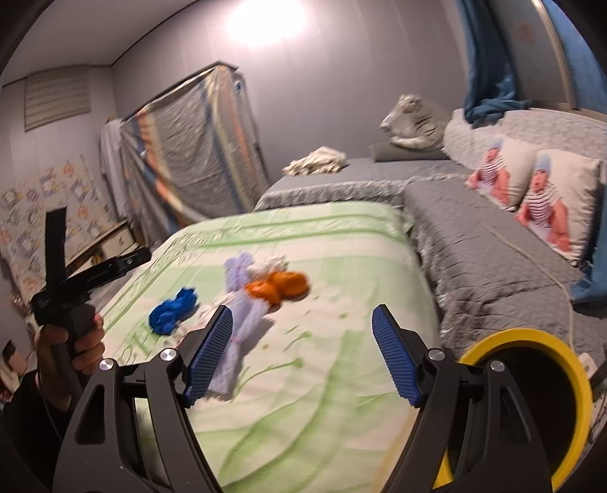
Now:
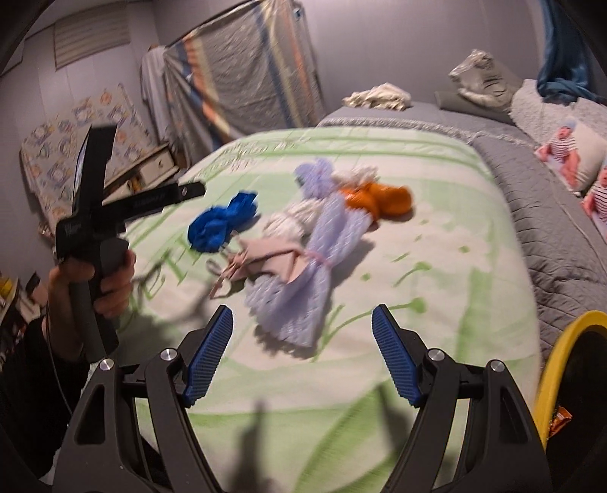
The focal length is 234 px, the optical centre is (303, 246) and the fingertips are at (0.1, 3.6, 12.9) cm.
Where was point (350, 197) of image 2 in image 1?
[255, 288]
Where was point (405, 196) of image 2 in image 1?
[300, 280]
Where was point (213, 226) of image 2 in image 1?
[165, 316]
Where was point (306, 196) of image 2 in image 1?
[227, 290]
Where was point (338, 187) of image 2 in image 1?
[252, 278]
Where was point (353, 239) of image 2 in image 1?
[254, 322]
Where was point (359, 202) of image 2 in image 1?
[261, 292]
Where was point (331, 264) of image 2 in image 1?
[239, 341]
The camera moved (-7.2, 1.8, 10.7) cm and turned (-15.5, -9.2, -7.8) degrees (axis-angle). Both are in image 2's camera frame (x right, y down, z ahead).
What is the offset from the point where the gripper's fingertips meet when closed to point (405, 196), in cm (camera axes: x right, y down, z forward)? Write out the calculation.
Match in image 1: (300, 280)
Lens distortion: too large to triangulate
Depth ≈ 26.1 cm
Right of the camera ≈ 12.5 cm
Down from the camera ≈ -6.1 cm
From the fingertips = (right, down, depth) − fingertips = (12.5, -6.1, 26.1) − (0.1, 3.6, 12.9) = (12.4, -9.7, 13.2) cm
Between the fingers? no
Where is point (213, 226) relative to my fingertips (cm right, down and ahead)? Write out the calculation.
Match in image 1: (165, 316)
Lens distortion: too large to triangulate
Depth ≈ 28.0 cm
Right of the camera ≈ -11.4 cm
Down from the camera ≈ -2.5 cm
From the fingertips = (right, down, depth) − fingertips = (-11.4, -2.5, 28.0) − (0.1, 3.6, 12.9) = (-11.5, -6.1, 15.1) cm
Between the fingers? no
